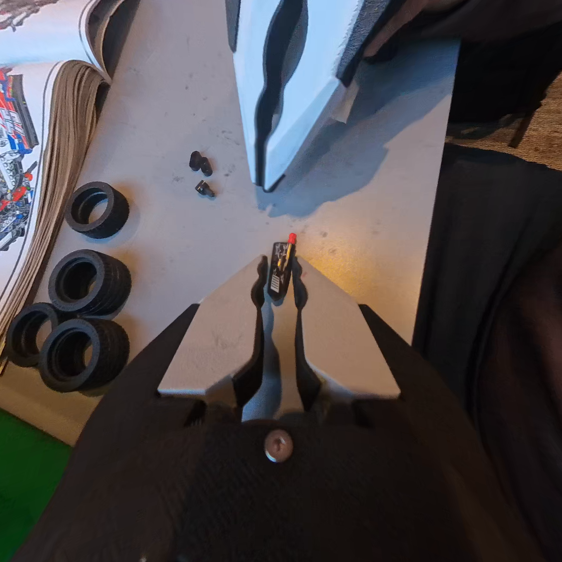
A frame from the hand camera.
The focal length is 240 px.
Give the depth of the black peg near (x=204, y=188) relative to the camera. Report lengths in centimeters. Looks like 17 centimeters.
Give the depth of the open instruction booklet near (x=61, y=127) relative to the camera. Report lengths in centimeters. Looks like 19 centimeters.
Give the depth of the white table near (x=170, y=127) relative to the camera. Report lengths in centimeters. Looks like 20 centimeters.
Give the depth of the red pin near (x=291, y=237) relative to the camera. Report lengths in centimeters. Looks like 15 centimeters.
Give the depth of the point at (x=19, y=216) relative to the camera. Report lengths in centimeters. Looks like 18 centimeters.
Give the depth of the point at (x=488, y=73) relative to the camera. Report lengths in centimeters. Looks like 66 centimeters.
